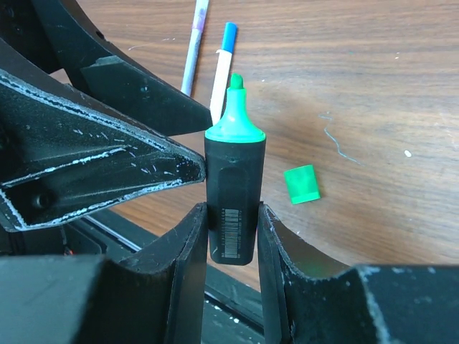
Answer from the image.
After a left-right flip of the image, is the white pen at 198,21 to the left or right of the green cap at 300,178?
right
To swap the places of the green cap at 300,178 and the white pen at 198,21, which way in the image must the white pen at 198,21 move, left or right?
right
